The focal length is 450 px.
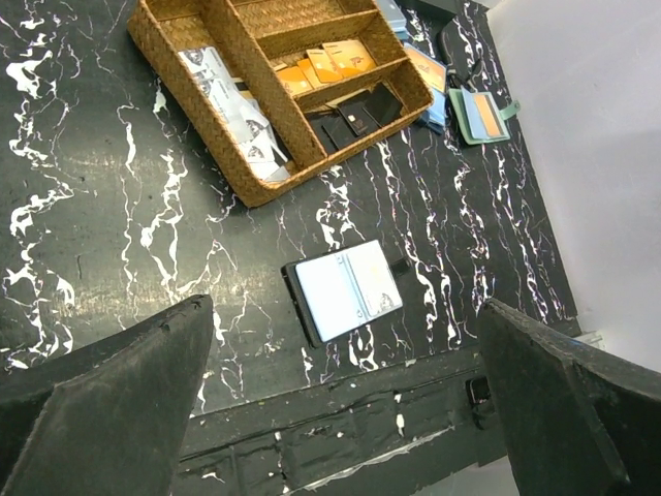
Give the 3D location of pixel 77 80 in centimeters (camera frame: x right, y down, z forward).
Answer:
(-26.3, -17.5, 47.5)

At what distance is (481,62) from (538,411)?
0.950m

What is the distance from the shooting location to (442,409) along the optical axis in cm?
60.2

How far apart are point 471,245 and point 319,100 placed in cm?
33.7

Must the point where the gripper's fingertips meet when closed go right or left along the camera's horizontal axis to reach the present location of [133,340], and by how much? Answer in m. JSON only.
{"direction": "left", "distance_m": 0.049}

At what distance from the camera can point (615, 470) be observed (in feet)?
0.229

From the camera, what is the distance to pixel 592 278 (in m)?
0.834

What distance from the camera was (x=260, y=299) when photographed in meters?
0.509

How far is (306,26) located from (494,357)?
56.7 cm

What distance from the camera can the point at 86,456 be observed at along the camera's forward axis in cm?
8.0

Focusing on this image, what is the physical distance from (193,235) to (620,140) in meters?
0.753

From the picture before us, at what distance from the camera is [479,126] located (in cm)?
80.9

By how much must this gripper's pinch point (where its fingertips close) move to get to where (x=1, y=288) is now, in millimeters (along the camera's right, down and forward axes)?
(-286, 16, 241)

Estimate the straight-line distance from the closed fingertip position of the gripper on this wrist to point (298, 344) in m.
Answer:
0.382

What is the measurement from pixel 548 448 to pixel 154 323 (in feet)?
0.320

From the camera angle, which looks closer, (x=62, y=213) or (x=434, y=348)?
(x=62, y=213)

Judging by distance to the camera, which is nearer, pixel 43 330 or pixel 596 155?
pixel 43 330

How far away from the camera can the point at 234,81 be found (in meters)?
0.569

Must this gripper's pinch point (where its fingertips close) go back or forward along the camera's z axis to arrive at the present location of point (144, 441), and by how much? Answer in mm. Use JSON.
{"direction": "back", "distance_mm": 48}

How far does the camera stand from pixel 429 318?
2.069ft

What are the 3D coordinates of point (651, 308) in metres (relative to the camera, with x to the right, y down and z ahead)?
(0.565, 0.106, 0.752)

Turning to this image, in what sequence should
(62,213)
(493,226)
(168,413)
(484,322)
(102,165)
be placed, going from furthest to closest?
(493,226) > (102,165) > (62,213) > (484,322) > (168,413)

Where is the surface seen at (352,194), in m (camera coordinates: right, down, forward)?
(0.032, -0.074, 0.623)

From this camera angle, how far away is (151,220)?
0.472 m

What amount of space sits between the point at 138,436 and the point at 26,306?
0.371 metres

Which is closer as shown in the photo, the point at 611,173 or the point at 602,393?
the point at 602,393

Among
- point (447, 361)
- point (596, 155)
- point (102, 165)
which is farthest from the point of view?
point (596, 155)
